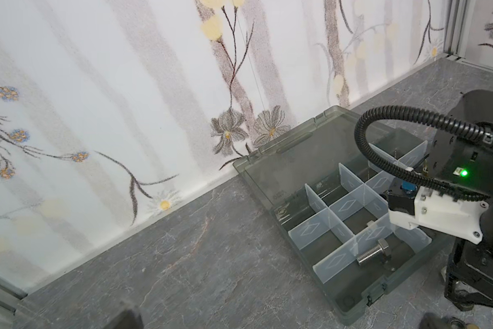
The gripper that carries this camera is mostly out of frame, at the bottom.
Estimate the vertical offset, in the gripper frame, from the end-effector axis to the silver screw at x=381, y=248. 196 millimetres down
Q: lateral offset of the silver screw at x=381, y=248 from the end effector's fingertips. 152 millimetres to the right
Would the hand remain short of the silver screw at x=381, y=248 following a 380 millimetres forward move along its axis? no
